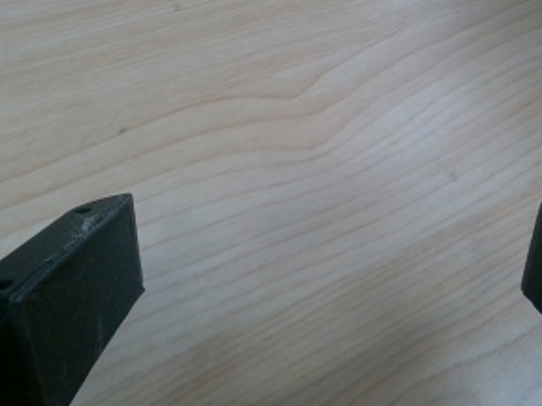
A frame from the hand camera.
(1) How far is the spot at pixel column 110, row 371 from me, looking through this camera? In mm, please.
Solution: 117 millimeters.
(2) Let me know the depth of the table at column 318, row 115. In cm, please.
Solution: 15.5 centimeters.
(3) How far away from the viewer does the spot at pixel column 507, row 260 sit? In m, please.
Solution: 0.126 meters.
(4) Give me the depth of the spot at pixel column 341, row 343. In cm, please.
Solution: 11.8 centimeters.
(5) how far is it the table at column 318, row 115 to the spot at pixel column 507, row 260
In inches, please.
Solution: 3.2 inches.
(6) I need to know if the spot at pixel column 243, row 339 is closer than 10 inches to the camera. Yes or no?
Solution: Yes.
